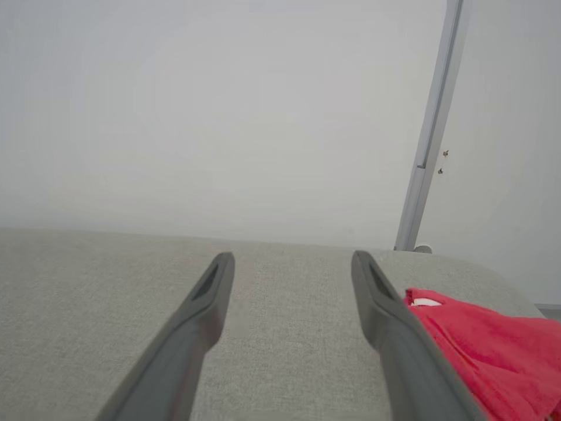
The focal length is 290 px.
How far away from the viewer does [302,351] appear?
266 millimetres

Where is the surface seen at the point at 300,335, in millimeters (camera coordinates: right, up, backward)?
(20, -124, -283)

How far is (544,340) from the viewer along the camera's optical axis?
25.5cm

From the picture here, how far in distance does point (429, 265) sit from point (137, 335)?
0.398 m

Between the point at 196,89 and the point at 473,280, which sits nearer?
the point at 473,280

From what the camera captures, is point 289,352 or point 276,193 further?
point 276,193

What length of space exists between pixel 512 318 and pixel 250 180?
47.3 centimetres

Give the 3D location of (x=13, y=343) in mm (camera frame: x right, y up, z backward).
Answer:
(-252, -125, -263)

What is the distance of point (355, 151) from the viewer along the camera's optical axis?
0.572 metres

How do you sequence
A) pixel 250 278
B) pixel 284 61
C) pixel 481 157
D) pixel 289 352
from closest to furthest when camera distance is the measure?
pixel 289 352
pixel 250 278
pixel 284 61
pixel 481 157

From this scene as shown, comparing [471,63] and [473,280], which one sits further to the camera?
[471,63]

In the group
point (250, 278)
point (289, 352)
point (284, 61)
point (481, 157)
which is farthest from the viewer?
point (481, 157)

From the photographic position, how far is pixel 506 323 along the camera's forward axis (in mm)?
268

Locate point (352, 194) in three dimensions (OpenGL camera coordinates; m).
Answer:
(0.154, 0.033, -0.610)

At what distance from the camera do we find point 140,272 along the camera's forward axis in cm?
37.0

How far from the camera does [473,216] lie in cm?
68.9

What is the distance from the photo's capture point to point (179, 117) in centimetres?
55.2

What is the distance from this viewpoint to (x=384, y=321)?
0.076 m

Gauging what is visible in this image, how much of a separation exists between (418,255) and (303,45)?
0.406m

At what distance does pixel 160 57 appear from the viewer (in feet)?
1.654

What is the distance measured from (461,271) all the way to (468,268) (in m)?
0.021

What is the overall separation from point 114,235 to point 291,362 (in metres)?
0.371

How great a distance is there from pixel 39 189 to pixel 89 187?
0.388 ft
